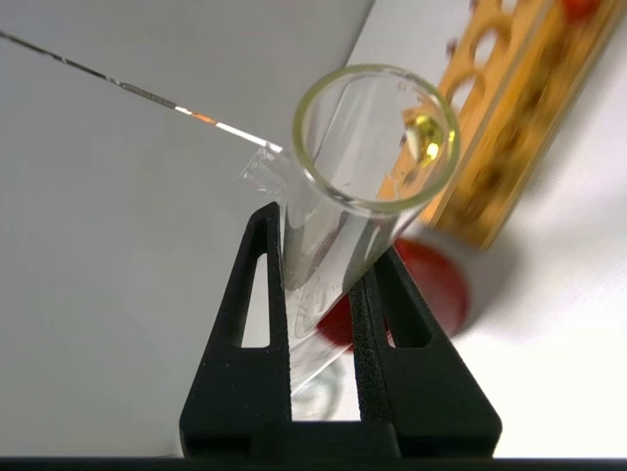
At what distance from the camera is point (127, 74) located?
0.313 m

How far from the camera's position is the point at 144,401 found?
1.539ft

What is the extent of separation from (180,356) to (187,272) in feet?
0.370

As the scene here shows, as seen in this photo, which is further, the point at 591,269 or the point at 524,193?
the point at 524,193

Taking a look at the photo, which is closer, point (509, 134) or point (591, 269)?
point (591, 269)

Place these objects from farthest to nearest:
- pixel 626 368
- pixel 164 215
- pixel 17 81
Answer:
pixel 164 215 > pixel 17 81 > pixel 626 368

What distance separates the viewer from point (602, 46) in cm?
27.7

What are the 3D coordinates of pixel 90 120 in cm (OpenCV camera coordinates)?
(-17.3, -9.0, 31.1)

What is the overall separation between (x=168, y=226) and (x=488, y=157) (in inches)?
10.93

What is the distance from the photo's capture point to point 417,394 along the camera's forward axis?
0.245ft

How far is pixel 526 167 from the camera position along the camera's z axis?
0.285 metres

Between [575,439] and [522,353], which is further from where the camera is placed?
[522,353]

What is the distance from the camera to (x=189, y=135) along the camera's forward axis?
367 mm

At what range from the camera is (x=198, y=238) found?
418 millimetres

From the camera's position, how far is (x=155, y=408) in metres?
0.484

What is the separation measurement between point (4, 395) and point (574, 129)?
1.652ft

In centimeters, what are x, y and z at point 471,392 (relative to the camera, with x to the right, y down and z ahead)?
(2.7, 2.7, 7.6)

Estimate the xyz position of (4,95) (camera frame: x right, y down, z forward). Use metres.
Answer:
(-0.214, -0.097, 0.270)

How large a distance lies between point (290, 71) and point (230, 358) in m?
0.369

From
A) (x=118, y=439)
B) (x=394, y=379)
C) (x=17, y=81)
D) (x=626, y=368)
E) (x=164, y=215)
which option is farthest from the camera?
(x=118, y=439)

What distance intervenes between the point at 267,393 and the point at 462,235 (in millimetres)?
255

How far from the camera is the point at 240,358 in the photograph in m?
0.081
